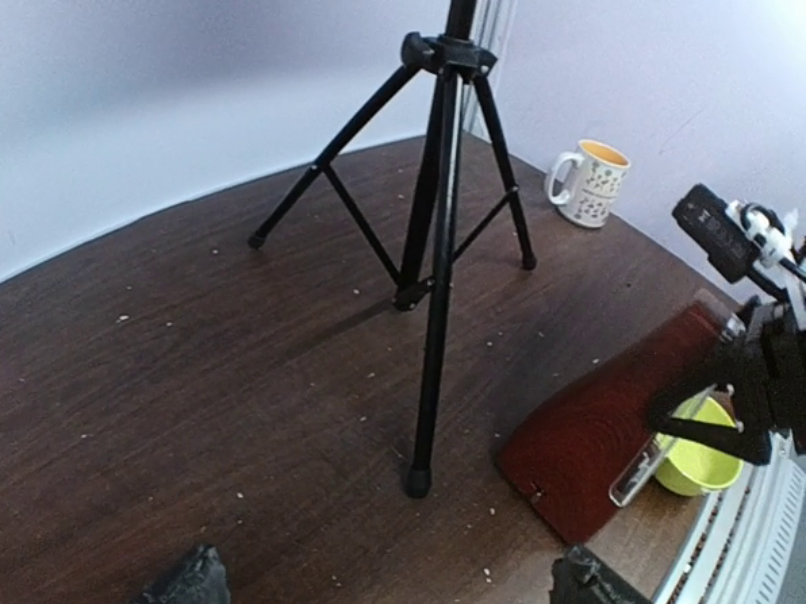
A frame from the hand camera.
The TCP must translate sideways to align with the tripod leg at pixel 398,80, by 0.006 m right.
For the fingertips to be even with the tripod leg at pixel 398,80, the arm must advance 0.302 m.
